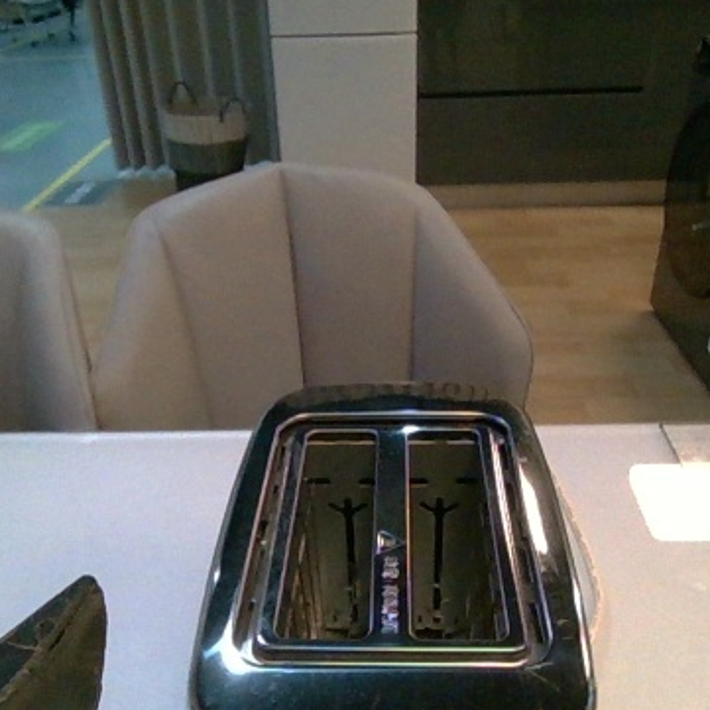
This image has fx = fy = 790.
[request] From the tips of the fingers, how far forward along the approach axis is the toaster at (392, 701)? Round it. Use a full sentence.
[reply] Measured along the approach axis, the fingertips are short of the toaster at (392, 701) by 11 centimeters.
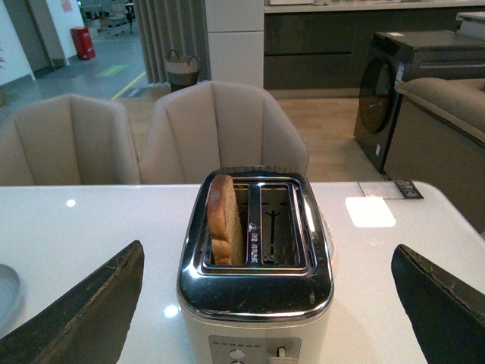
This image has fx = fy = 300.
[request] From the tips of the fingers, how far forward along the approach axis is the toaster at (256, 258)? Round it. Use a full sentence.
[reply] Measured along the approach axis, the fingertips are short of the toaster at (256, 258) by 15 centimeters.
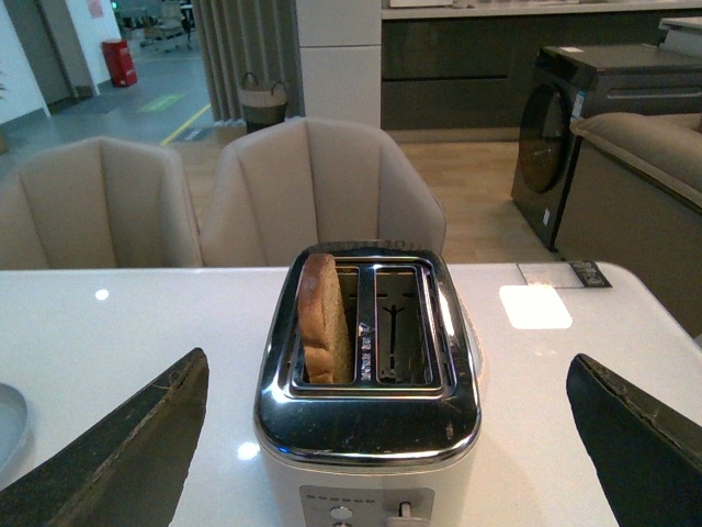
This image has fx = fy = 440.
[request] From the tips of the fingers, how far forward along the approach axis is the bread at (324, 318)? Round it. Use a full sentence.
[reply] Measured along the approach axis, the fingertips are short of the bread at (324, 318) by 18 centimeters.
